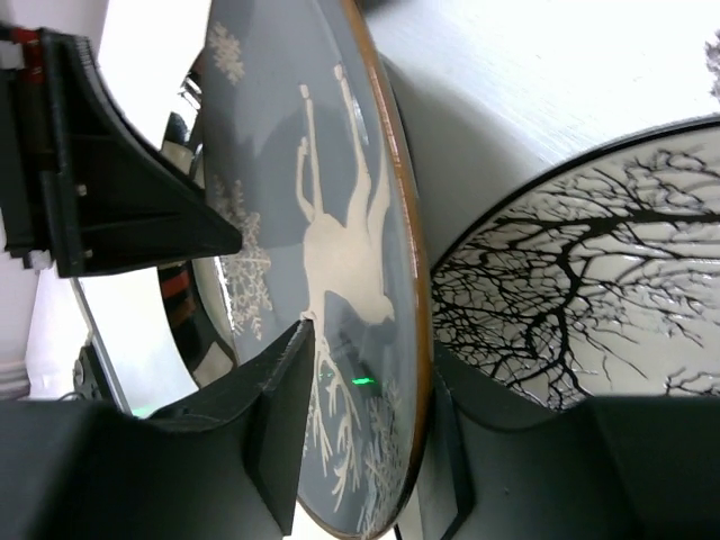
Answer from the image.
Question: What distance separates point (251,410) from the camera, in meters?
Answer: 0.076 m

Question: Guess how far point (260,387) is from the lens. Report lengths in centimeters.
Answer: 8.9 cm

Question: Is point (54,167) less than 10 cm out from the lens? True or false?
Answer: False

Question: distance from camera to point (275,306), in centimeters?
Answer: 20.9 cm

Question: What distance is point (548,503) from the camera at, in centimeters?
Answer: 4.2 cm

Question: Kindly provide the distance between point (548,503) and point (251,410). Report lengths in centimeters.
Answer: 4.9 cm

